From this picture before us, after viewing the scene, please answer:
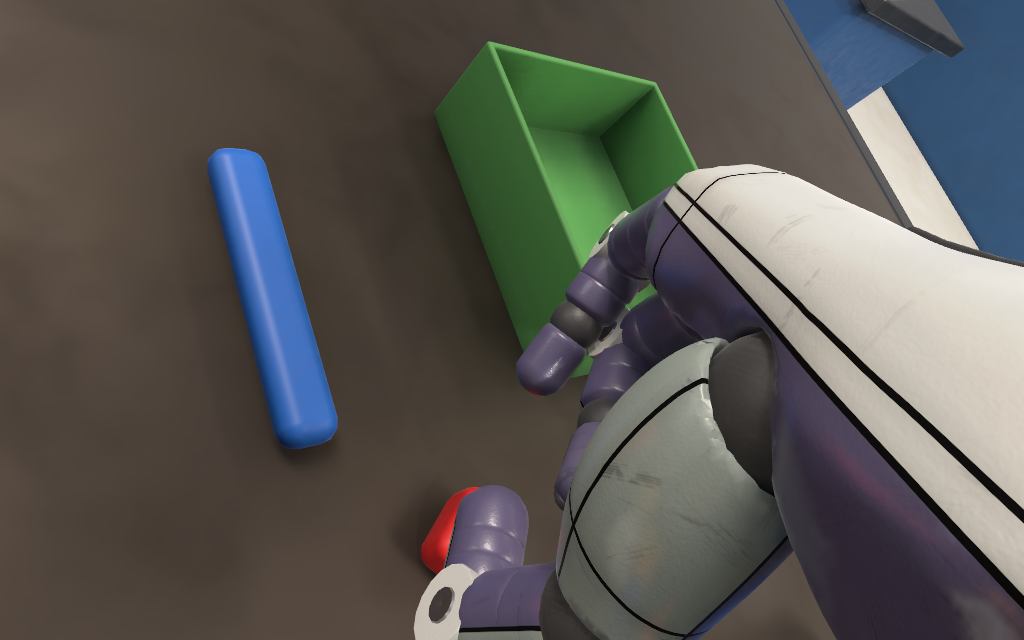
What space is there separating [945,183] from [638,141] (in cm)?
474.6

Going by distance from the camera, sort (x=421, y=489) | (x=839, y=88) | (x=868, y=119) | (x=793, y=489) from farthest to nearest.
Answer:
(x=868, y=119), (x=839, y=88), (x=421, y=489), (x=793, y=489)

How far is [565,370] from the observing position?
0.171m

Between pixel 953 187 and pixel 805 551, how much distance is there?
4.992 m

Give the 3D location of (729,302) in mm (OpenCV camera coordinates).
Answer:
(30, -2, 92)

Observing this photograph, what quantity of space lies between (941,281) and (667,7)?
1.645ft

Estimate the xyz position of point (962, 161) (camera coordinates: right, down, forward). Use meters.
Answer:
(2.801, -0.985, 4.101)

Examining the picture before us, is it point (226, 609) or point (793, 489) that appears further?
point (226, 609)

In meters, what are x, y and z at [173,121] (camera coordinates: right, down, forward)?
(-0.110, -0.065, 0.215)

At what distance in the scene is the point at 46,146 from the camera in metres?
0.188

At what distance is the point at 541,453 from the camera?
0.802 feet

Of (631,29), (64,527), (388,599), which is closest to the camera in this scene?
(64,527)

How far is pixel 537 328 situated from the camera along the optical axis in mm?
252

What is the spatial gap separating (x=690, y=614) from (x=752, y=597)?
0.717ft

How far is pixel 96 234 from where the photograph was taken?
18.5 cm

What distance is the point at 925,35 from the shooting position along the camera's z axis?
238.9 centimetres

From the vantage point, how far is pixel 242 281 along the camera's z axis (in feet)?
0.639

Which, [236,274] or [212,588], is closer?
[212,588]

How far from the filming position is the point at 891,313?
66 millimetres

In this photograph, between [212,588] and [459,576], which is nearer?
[459,576]

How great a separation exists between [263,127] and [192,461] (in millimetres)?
122

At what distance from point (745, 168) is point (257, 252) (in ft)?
0.466

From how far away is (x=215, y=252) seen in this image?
204mm
